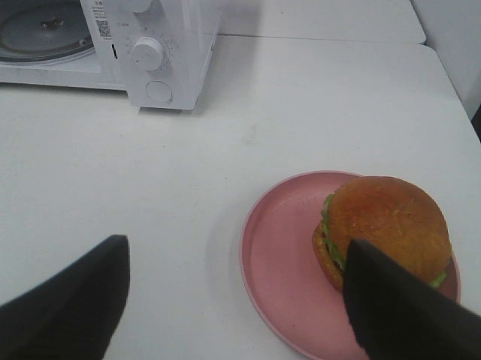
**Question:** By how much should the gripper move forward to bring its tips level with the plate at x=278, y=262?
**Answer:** 8.4 in

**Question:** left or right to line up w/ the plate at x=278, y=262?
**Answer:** right

